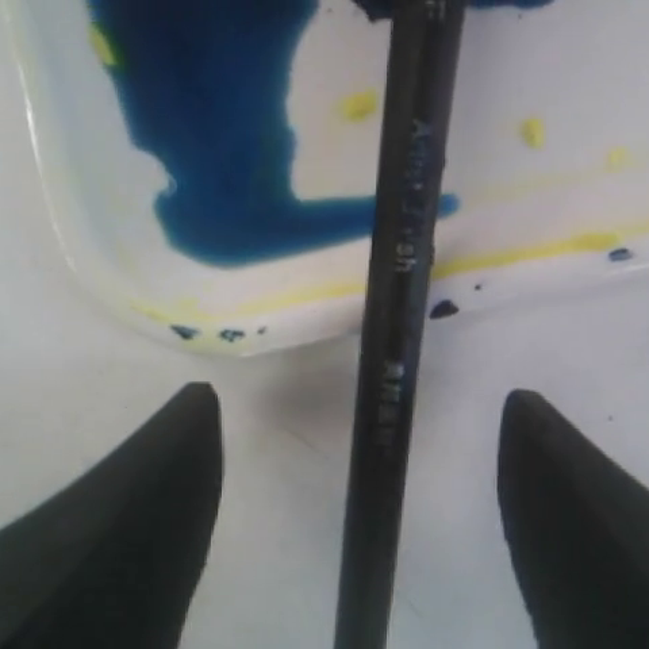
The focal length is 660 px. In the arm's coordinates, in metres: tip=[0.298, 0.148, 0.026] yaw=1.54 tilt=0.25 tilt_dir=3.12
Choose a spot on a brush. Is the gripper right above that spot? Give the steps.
Brush: at (399, 299)
Spot straight below the gripper: (360, 472)
Error right in the image ≈ 0.005 m
Error up in the image ≈ 0.033 m
Image right, in the arm's axes = (cos(yaw), sin(yaw)) = (cos(1.54), sin(1.54)) = (0.031, 1.000)
Image up, in the arm's axes = (-sin(yaw), cos(yaw)) = (-1.000, 0.031)
Move = error right × image right + error up × image up = 0.005 × (0.031, 1.000) + 0.033 × (-1.000, 0.031) = (-0.033, 0.006) m
New position = tip + move = (0.298, 0.148) + (-0.033, 0.006) = (0.265, 0.154) m
Distance to move = √((-0.033)² + 0.006²) = 0.034 m
Lined up (within 0.02 m)? 0.034 ≥ 0.02, so no
